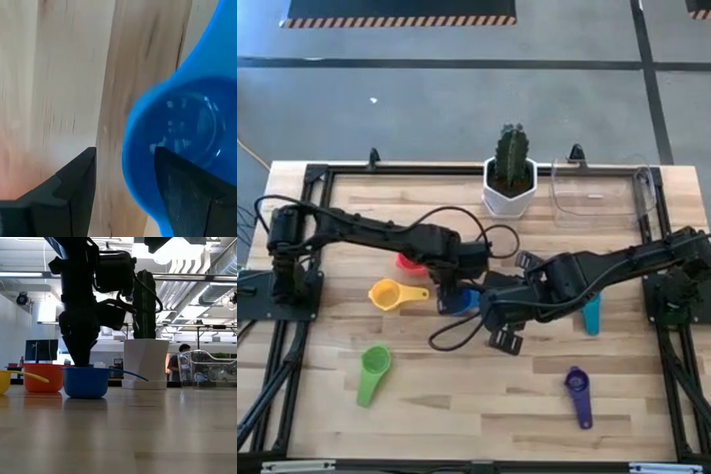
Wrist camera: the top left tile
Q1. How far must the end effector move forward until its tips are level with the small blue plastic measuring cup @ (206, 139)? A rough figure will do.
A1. About 2 cm, forward only.

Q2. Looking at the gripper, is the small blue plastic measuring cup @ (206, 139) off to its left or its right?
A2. Right for the small blue plastic measuring cup @ (206, 139).

